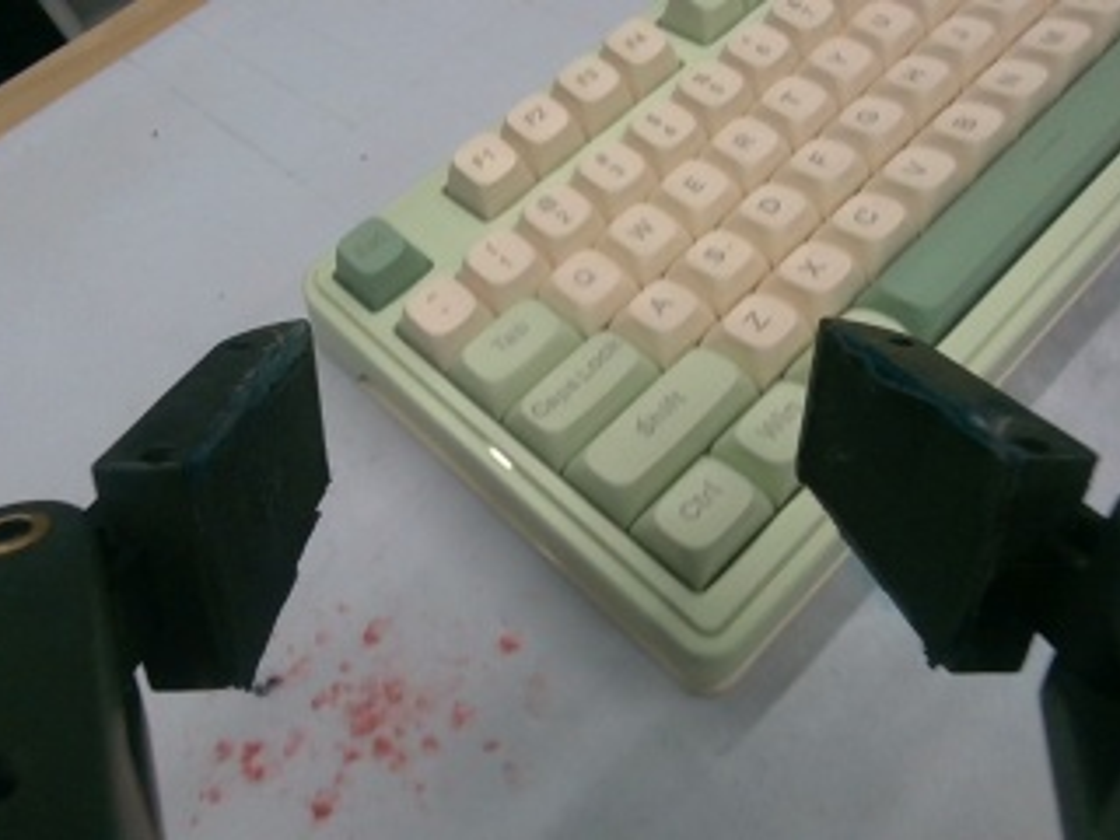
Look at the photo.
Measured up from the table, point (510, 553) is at 0mm.
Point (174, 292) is 0mm above the table.
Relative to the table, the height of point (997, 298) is 22mm.
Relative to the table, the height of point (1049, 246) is 22mm.
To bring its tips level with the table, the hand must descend 74mm.
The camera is 161mm above the table.
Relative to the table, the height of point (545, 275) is 29mm.
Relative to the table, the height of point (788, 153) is 27mm.
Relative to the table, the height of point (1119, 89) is 29mm.
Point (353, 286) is 32mm above the table.
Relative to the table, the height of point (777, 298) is 26mm.
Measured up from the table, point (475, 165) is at 38mm.
